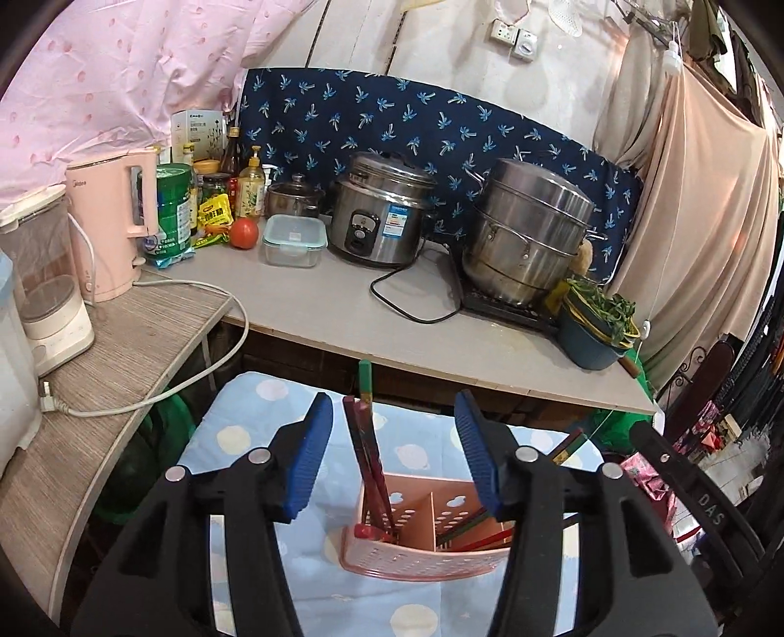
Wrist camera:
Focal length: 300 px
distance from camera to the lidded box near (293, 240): 60.7 centimetres
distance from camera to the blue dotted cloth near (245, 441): 33.1 centimetres
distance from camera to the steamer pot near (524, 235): 57.4 centimetres
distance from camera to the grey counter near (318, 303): 56.2 centimetres
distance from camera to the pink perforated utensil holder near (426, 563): 18.3 centimetres
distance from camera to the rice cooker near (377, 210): 64.9 centimetres
